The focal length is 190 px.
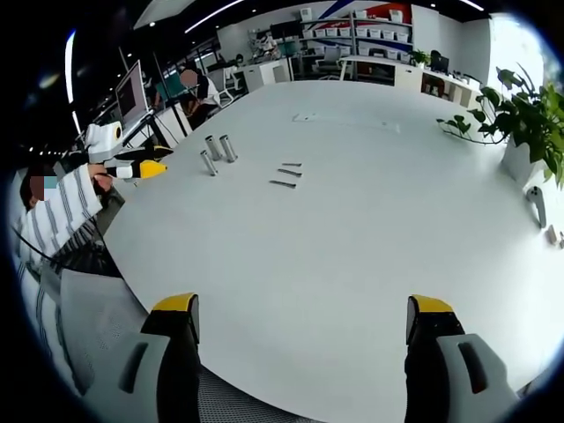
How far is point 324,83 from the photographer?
0.790 metres

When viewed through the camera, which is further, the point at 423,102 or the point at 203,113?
the point at 203,113

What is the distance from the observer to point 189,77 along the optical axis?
1289mm

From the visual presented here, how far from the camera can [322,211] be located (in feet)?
0.902

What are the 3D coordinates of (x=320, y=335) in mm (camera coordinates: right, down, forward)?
(28, 130, 171)

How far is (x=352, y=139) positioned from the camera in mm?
386

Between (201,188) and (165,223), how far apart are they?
0.111 meters

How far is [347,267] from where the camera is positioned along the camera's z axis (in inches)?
8.48

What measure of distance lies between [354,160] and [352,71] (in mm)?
4892

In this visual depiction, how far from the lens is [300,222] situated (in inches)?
10.58

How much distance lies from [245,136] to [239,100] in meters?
0.499

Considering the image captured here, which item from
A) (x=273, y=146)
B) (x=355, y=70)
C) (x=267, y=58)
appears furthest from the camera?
(x=355, y=70)

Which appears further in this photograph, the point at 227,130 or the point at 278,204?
the point at 227,130

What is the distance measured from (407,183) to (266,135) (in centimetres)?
36.1

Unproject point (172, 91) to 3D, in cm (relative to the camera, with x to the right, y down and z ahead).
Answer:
(-121.3, -123.4, 123.6)

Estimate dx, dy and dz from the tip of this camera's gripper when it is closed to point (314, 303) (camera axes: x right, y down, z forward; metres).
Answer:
(0.018, 0.039, 0.069)

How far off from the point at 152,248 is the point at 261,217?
9.23 inches

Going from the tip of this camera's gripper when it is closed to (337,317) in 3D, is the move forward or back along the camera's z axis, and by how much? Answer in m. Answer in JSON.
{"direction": "forward", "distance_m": 0.055}

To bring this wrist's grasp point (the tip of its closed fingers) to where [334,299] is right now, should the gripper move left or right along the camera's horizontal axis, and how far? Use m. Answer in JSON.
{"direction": "right", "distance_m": 0.042}

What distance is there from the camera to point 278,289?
0.212 meters

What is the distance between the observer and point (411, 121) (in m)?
0.431

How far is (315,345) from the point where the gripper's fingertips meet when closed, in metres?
0.089

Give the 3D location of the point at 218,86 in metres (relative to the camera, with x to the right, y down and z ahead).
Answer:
(-1.071, -1.805, 1.995)

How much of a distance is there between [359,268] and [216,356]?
21.1 centimetres

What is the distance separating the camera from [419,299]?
3.39 inches

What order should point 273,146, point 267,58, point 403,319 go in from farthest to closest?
point 267,58 > point 273,146 > point 403,319

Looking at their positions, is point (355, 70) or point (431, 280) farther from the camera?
point (355, 70)
